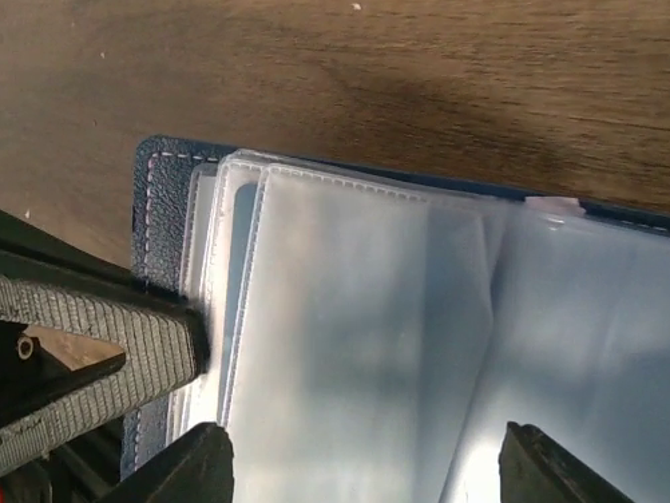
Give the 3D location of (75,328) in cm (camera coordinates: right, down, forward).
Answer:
(-5.3, 1.6, 10.9)

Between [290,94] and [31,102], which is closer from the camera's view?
[290,94]

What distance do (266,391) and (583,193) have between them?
81 millimetres

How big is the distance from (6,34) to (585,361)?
1.076ft

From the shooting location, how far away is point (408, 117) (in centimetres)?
13.8

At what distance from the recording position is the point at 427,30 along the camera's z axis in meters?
0.134

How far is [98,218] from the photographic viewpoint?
0.242 metres

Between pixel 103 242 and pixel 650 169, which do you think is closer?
pixel 650 169

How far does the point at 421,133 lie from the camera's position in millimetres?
136

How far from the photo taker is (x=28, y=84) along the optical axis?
278 millimetres

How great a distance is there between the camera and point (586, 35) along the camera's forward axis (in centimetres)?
11.0

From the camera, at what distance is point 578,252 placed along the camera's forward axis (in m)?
0.100

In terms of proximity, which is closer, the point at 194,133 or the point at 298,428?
the point at 298,428

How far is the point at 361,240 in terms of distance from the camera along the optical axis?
10.4 cm

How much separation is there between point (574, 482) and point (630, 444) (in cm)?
3.7

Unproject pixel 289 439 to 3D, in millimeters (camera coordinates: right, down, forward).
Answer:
(-10, 41, 113)

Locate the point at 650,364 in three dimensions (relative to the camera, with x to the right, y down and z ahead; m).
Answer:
(0.058, 0.021, 0.092)

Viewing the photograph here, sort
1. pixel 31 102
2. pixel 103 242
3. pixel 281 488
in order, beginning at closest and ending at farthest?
1. pixel 281 488
2. pixel 103 242
3. pixel 31 102

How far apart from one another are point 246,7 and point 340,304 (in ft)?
0.385

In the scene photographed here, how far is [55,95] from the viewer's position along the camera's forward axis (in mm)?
261

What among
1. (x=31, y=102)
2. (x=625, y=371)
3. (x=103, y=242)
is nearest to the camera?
(x=625, y=371)

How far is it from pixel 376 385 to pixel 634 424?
5.0cm

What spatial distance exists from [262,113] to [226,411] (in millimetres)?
99
